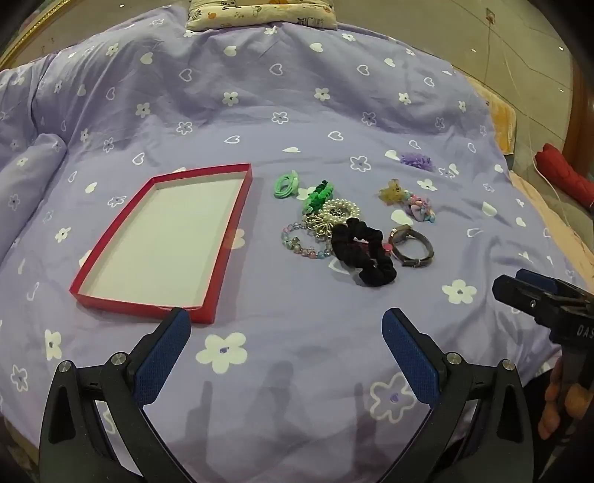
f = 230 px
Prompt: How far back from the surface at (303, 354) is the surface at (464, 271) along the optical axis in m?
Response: about 0.055 m

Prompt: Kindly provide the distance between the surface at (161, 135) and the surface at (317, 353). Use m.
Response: about 0.578 m

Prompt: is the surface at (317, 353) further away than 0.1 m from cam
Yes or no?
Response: yes

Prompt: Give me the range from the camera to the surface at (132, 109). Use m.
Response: about 0.430 m

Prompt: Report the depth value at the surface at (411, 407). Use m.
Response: about 0.125 m

